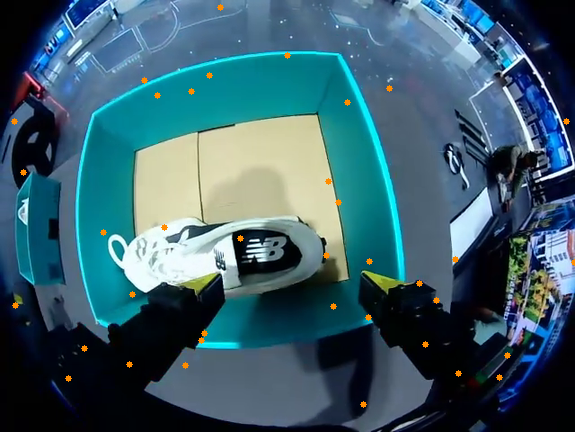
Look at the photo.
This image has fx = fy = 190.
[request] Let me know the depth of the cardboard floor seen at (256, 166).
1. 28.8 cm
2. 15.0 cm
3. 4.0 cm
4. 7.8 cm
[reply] 1. 28.8 cm
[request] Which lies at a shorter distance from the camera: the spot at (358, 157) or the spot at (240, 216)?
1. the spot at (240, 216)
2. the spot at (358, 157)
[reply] 2. the spot at (358, 157)
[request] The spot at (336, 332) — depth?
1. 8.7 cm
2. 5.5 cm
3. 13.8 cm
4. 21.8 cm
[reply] 3. 13.8 cm
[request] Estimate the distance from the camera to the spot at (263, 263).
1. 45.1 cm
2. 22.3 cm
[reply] 2. 22.3 cm
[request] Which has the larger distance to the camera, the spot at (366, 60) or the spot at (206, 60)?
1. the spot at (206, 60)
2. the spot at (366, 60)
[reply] 2. the spot at (366, 60)
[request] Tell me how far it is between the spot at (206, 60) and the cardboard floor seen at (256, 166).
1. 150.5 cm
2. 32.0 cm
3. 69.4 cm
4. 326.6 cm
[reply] 2. 32.0 cm
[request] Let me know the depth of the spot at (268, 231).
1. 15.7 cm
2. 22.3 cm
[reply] 2. 22.3 cm
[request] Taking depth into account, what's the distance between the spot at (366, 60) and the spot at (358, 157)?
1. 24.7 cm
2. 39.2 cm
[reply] 2. 39.2 cm
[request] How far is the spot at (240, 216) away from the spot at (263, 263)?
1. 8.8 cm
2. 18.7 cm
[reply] 1. 8.8 cm
